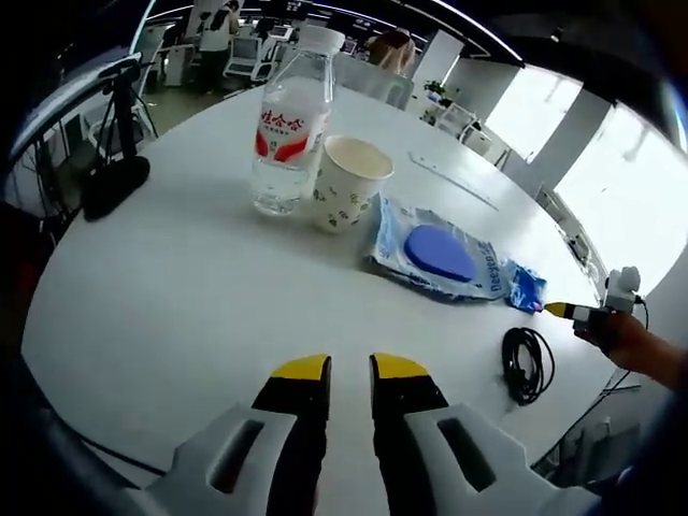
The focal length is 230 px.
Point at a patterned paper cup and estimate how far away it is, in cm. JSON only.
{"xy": [349, 183], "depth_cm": 17.0}
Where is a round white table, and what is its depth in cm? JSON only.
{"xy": [194, 301], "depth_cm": 13.6}
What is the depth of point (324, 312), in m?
0.17
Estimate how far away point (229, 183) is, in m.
0.22
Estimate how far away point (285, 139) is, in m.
0.15
